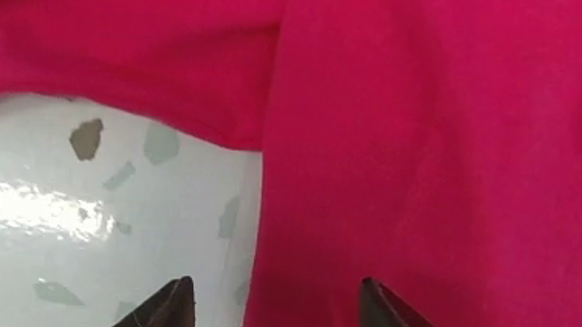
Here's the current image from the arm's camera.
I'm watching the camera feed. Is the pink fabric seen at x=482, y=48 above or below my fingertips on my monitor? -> Above
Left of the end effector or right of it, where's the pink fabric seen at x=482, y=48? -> Right
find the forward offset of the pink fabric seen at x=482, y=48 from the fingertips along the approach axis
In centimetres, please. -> Roughly 5.5 cm
